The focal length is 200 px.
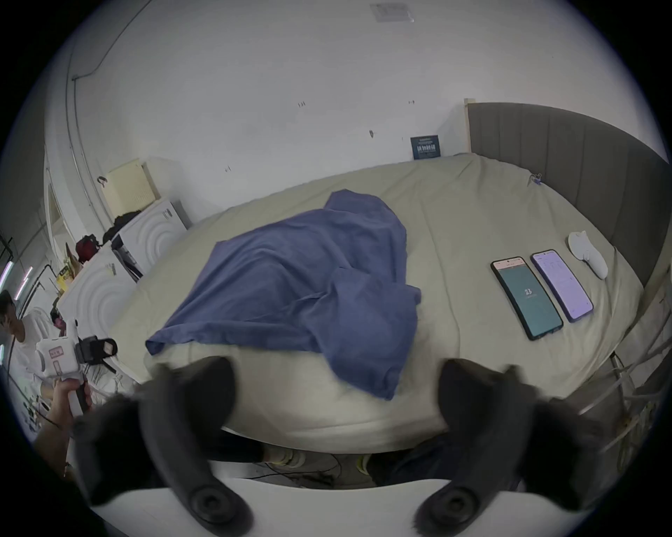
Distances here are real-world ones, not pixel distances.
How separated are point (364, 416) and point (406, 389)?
5.9 centimetres

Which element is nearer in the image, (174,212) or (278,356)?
(278,356)

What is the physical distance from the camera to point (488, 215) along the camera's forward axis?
1.248 feet

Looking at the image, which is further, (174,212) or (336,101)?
(174,212)

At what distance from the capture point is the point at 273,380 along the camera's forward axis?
0.251 m

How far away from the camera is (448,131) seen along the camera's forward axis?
87.5 cm

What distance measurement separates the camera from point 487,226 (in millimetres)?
356

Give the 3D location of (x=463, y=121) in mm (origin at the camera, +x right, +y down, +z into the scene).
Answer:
(760, -877, 805)

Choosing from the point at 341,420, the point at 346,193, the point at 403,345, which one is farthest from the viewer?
the point at 346,193

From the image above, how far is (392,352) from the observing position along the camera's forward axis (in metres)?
0.222

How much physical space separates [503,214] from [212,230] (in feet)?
4.020

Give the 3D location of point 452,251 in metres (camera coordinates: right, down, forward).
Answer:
(0.225, -0.034, 0.342)

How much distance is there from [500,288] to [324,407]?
316 millimetres

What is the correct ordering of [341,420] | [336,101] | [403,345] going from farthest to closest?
1. [336,101]
2. [403,345]
3. [341,420]

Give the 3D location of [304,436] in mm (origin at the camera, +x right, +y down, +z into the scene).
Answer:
(-39, 203, 182)

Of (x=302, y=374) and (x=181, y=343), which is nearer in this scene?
(x=302, y=374)

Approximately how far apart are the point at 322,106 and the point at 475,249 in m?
1.098

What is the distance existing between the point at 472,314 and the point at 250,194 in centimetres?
144.2

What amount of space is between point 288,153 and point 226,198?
24.31 inches

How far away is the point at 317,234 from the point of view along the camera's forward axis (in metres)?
0.492

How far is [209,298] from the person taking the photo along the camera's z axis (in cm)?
43.2

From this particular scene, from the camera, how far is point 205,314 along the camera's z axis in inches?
15.25

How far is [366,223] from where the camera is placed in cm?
44.4
